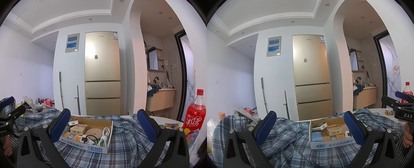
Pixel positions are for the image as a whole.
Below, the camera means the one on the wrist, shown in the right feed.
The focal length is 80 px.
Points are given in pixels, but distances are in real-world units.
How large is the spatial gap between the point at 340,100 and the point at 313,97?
56.1 centimetres

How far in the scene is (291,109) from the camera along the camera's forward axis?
1.59m

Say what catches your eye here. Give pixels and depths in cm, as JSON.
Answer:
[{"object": "tall gold refrigerator", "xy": [311, 76], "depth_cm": 115.7}, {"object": "rumpled blue plaid shirt", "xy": [289, 145], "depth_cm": 22.4}]

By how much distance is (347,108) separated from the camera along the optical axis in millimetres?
1340

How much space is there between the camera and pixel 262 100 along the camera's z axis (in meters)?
1.49

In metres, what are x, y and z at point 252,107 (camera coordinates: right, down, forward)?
(-2.433, 0.979, 2.672)

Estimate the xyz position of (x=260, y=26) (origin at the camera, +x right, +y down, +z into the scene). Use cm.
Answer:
(-121.0, -144.0, 132.9)

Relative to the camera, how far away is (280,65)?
157.8 centimetres

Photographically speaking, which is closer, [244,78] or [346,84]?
[346,84]

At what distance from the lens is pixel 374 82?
5.507 feet

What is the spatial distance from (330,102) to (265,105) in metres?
1.31

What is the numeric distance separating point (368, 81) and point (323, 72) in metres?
1.48

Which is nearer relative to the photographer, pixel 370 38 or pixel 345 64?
pixel 345 64

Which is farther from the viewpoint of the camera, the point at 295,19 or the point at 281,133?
the point at 295,19

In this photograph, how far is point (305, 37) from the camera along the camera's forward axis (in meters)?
1.16

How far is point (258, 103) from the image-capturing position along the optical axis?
147.7 cm

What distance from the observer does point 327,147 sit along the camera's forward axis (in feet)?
0.70

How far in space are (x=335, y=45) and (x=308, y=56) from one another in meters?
0.67
